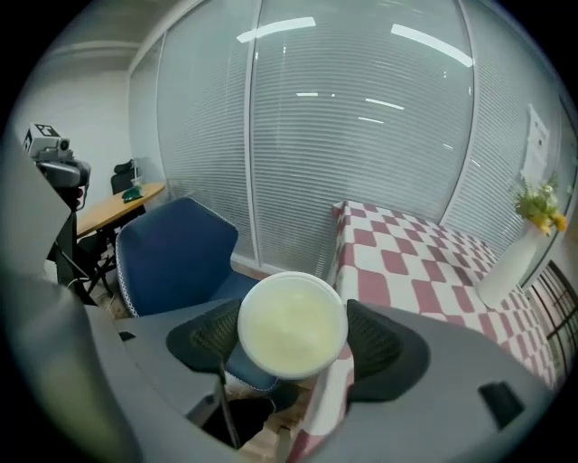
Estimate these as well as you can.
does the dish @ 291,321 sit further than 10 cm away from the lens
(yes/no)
No.
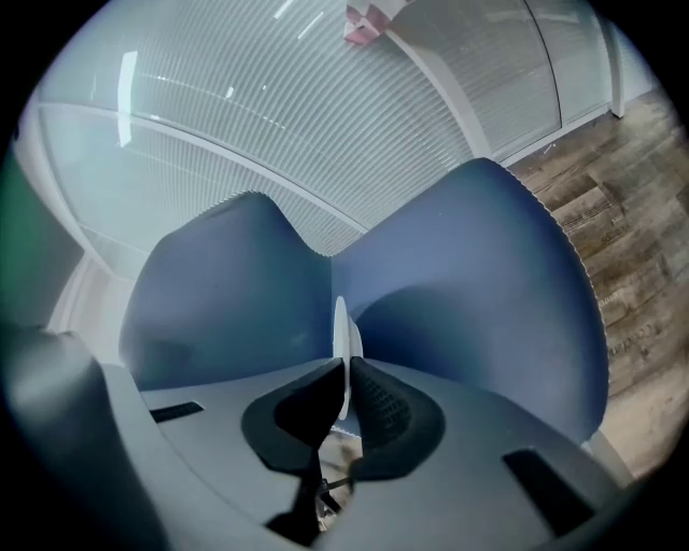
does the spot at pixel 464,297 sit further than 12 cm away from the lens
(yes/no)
Yes.
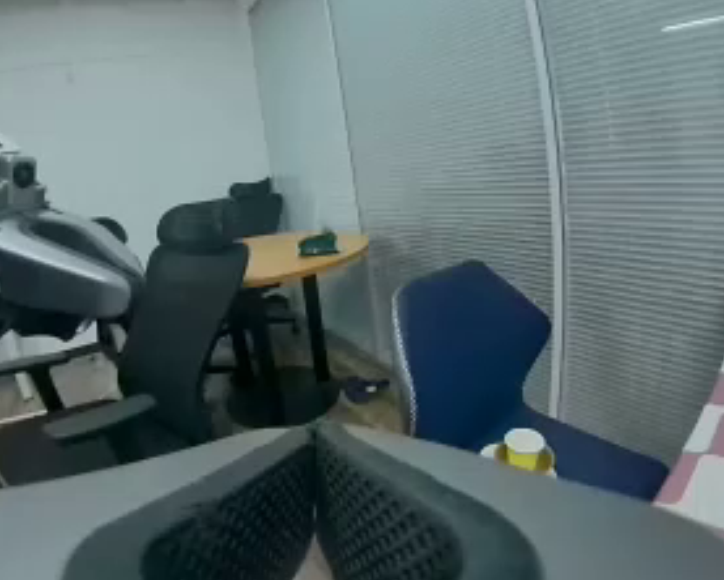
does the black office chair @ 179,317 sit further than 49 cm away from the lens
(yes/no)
Yes.
